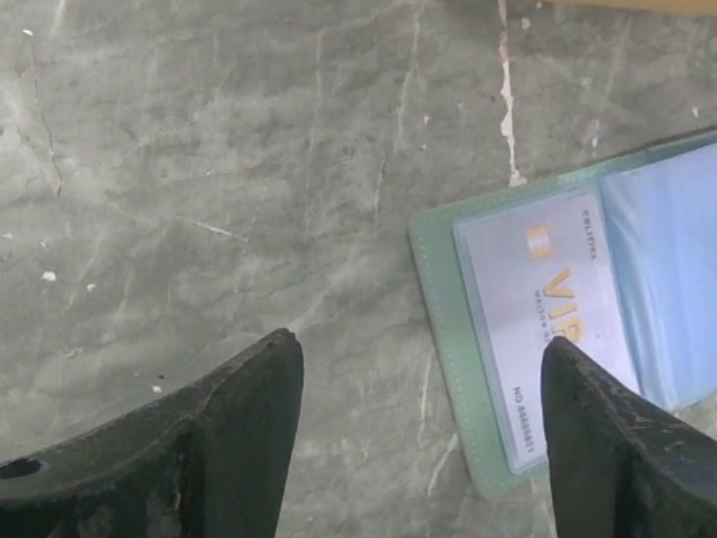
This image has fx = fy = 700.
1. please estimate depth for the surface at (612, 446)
~8.4 cm
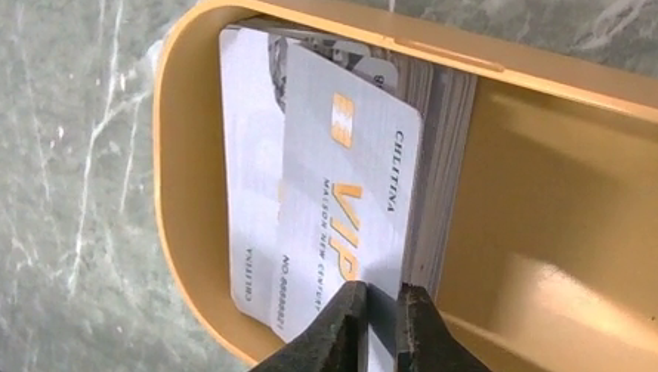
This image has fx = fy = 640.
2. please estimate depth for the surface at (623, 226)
~14.2 cm
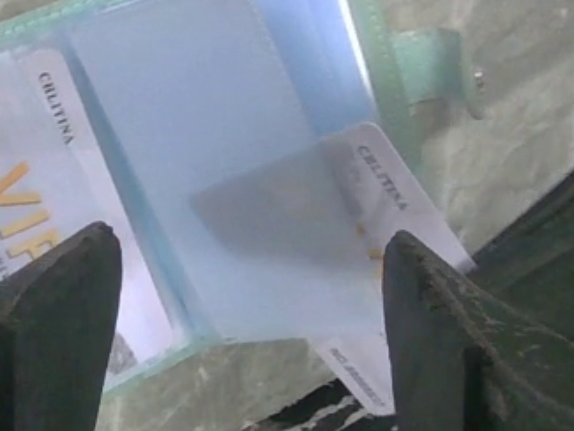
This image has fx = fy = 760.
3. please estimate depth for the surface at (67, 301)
~11.4 cm
